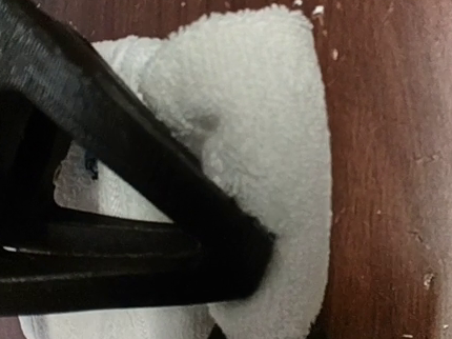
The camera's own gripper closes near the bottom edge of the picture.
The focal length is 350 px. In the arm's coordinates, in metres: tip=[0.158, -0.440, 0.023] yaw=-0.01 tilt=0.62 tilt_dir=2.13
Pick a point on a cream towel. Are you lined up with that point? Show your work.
Cream towel: pixel (255, 113)
Spot straight below the gripper: (268, 327)
Gap right in the image ≈ 0.000 m
Gap up in the image ≈ 0.060 m
Image right, in the arm's axes = (cos(yaw), sin(yaw)) = (cos(-0.01), sin(-0.01)) = (1.000, -0.010)
Image up, in the arm's axes = (-sin(yaw), cos(yaw)) = (0.010, 1.000)
Move = gap right × image right + gap up × image up = 0.000 × (1.000, -0.010) + 0.060 × (0.010, 1.000) = (0.001, 0.060) m
Goal = tip + move = (0.158, -0.440) + (0.001, 0.060) = (0.159, -0.380) m
Distance to move = √(0.001² + 0.060²) = 0.060 m
Lined up (within 0.02 m)? 0.060 ≥ 0.02, so no
